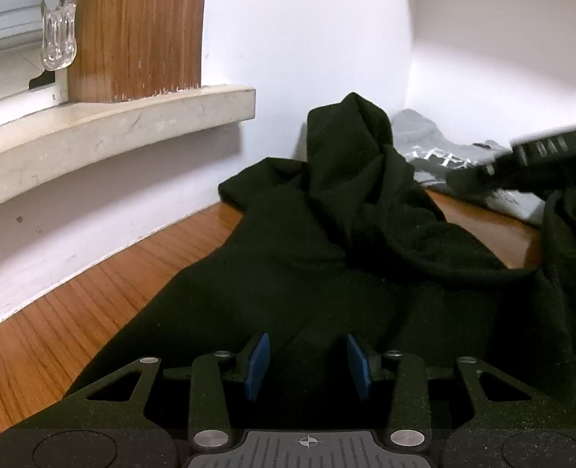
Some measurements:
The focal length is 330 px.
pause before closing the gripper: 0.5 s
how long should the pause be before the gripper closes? the pause should be 0.5 s.
I'd like the distance from the camera to the brown wooden post at x=140, y=25. A rough figure will do. Depth: 17 centimeters.
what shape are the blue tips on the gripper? they're narrow and pointed, kind of like tall thin triangles.
Quick one: depth of the white wall at x=301, y=34? A rough figure will do. The depth is 33 centimeters.
what is distance of the reddish-brown wooden table at x=56, y=324 to the camera
A rough figure will do. Looks like 17 centimeters.
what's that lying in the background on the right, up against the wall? it's a crumpled grey cloth with a dark print on it.
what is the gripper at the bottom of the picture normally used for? it's used for grabbing and holding things.
